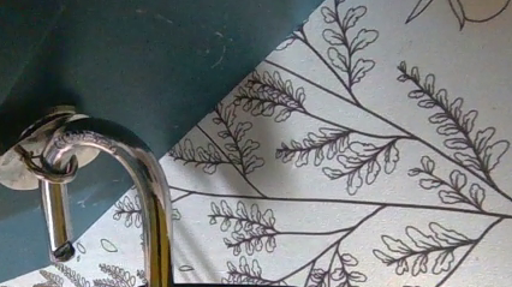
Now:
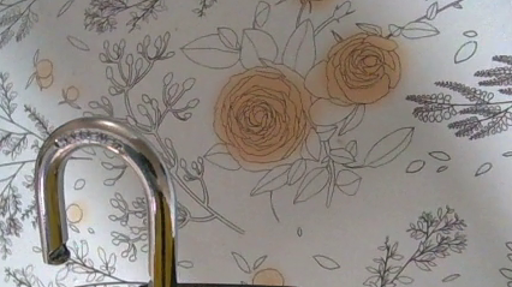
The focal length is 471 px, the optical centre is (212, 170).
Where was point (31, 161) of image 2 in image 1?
[407, 206]
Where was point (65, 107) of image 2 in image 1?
out of view
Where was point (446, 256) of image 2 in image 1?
out of view
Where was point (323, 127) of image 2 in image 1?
out of view
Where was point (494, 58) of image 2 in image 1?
out of view
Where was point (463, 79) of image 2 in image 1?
out of view
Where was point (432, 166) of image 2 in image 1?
out of view
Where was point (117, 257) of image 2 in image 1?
out of view
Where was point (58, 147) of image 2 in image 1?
moved
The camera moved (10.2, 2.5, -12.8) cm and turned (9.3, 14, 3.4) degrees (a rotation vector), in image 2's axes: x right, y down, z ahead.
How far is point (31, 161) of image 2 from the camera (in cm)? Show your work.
Match in image 1: (407, 206)
Lens distortion: small
With the camera's turn undone = (407, 206) rotated by (-9.3, -14, -3.4) degrees = (289, 272)
Parallax in x = 289 - 31 = 258 px
Pixels from centre = 289 - 212 = 77 px
Depth = (focal length * move right - pixels from centre * move ahead) / parallax = (471 * 10.2 - 77 * (-12.8)) / 258 = (4804.2 - (-985.6)) / 258 = 5789.8 / 258 = 22.4 cm
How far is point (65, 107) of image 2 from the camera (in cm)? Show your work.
Match in image 1: out of view, so can't triangulate
Depth ≈ 21.7 cm
